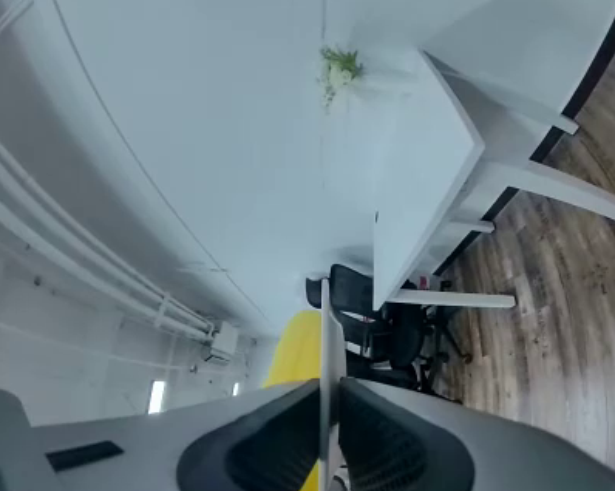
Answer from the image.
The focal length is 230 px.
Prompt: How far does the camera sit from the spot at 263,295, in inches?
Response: 121.5

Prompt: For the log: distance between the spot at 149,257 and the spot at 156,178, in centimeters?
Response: 149.5

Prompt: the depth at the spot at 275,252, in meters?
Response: 2.036

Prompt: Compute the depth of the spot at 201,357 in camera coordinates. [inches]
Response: 151.2

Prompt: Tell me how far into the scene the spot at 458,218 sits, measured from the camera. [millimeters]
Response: 1258

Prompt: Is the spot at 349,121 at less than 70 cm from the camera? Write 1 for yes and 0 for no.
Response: 0

